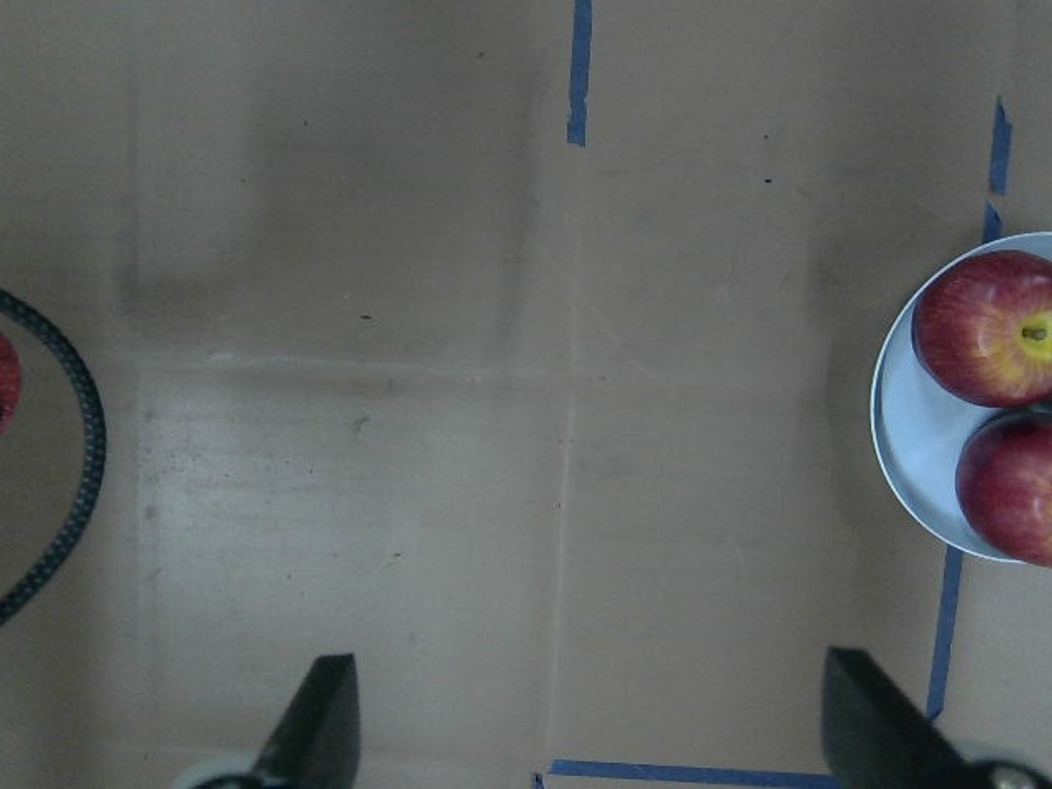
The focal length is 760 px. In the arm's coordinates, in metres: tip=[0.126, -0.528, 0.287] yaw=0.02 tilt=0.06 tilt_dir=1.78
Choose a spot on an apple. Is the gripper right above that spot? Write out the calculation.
Apple: at (983, 313)
Going straight down, the gripper lands at: (560, 472)
Error right in the image ≈ 0.203 m
Error up in the image ≈ 0.083 m
Image right, in the arm's axes = (cos(yaw), sin(yaw)) = (cos(0.02), sin(0.02)) = (1.000, 0.020)
Image up, in the arm's axes = (-sin(yaw), cos(yaw)) = (-0.020, 1.000)
Move = error right × image right + error up × image up = 0.203 × (1.000, 0.020) + 0.083 × (-0.020, 1.000) = (0.201, 0.087) m
New position = tip + move = (0.126, -0.528) + (0.201, 0.087) = (0.327, -0.441) m
Distance to move = √(0.201² + 0.087²) = 0.219 m
Lined up (within 0.02 m)? 0.219 ≥ 0.02, so no
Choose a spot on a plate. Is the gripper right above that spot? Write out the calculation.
Plate: at (922, 426)
Going straight down, the gripper lands at: (560, 472)
Error right in the image ≈ 0.205 m
Error up in the image ≈ 0.024 m
Image right, in the arm's axes = (cos(yaw), sin(yaw)) = (cos(0.02), sin(0.02)) = (1.000, 0.020)
Image up, in the arm's axes = (-sin(yaw), cos(yaw)) = (-0.020, 1.000)
Move = error right × image right + error up × image up = 0.205 × (1.000, 0.020) + 0.024 × (-0.020, 1.000) = (0.205, 0.028) m
New position = tip + move = (0.126, -0.528) + (0.205, 0.028) = (0.331, -0.500) m
Distance to move = √(0.205² + 0.028²) = 0.207 m
Lined up (within 0.02 m)? 0.207 ≥ 0.02, so no
